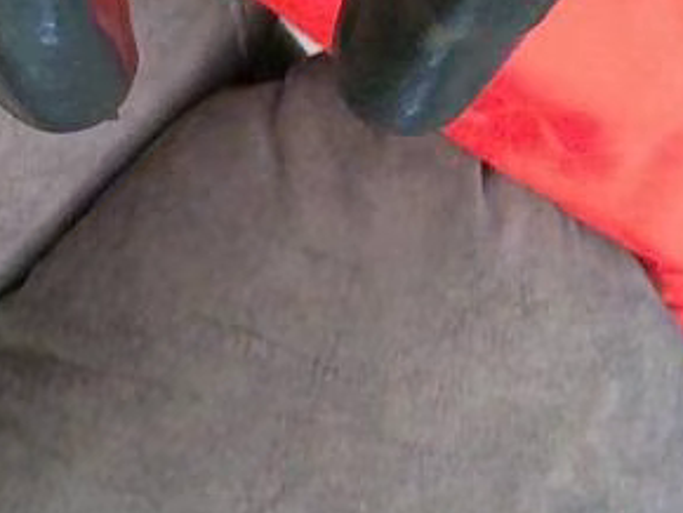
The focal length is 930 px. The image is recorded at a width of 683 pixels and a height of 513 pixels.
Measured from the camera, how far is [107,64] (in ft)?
0.267

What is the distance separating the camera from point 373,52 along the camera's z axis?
0.093 m

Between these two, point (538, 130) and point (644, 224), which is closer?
point (538, 130)

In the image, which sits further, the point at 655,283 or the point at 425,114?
the point at 655,283

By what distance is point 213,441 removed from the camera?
260 millimetres

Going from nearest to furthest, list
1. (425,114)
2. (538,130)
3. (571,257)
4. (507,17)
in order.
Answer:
(507,17), (425,114), (538,130), (571,257)

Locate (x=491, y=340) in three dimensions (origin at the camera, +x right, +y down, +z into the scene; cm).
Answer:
(4.0, 2.2, 26.8)

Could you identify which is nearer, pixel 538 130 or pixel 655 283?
pixel 538 130

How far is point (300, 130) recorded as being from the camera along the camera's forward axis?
0.869 ft

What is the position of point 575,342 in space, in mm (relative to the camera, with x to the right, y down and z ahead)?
(66, 23, 282)

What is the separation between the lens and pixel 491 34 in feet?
0.253

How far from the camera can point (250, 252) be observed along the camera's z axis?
0.259 m

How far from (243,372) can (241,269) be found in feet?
0.091

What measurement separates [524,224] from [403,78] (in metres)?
0.186

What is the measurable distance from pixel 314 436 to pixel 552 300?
0.251 feet

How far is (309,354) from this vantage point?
0.848 ft

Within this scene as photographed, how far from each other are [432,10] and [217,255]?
0.189 m

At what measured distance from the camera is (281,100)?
273 mm

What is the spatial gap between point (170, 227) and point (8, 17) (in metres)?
0.198

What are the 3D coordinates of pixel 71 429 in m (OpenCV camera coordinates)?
(-0.075, 0.048, 0.262)

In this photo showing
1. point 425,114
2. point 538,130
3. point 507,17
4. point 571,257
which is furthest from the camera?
point 571,257

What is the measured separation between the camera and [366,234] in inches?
10.17

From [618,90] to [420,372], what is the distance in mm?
91
